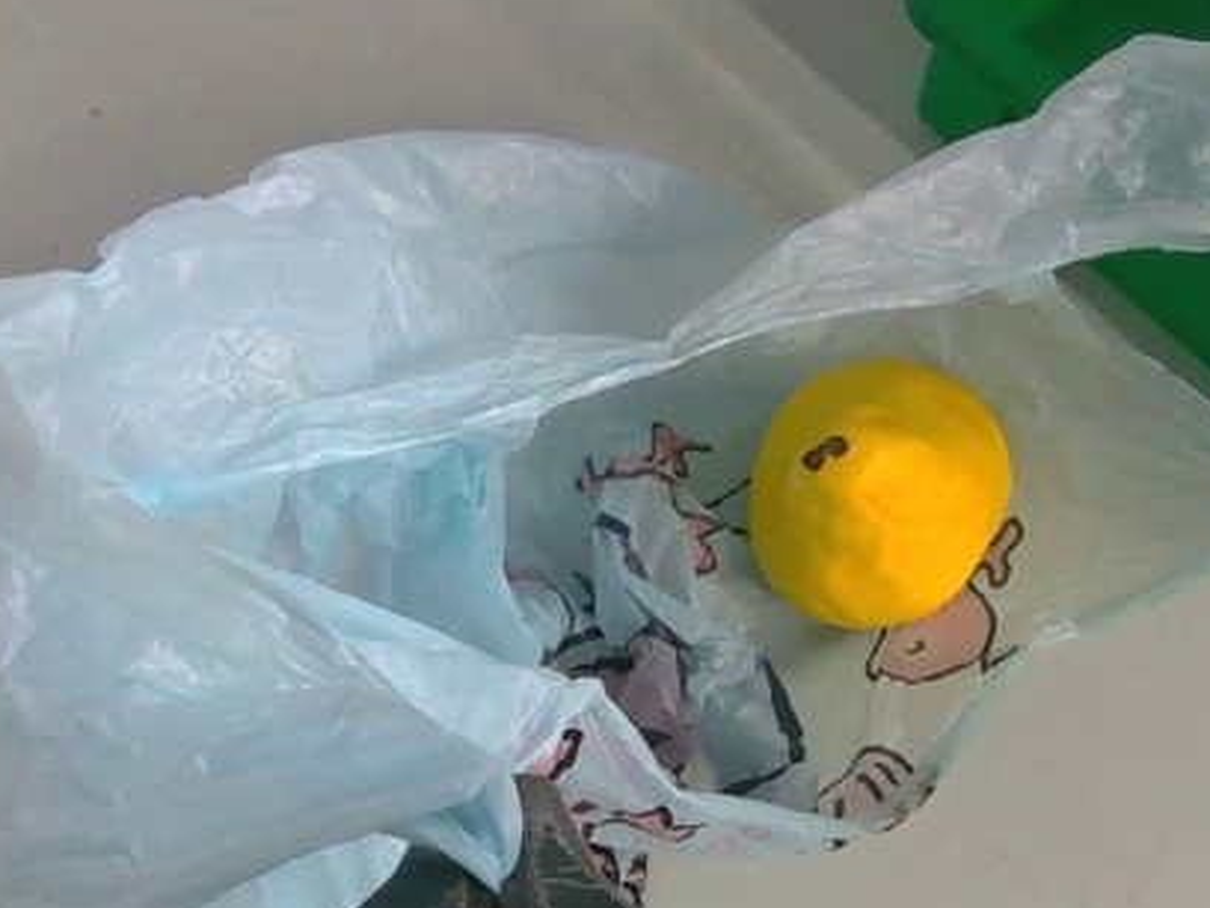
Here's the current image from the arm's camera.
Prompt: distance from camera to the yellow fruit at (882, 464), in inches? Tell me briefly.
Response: 12.8 in or so.

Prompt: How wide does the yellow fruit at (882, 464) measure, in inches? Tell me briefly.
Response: That'd be about 2.8 in.

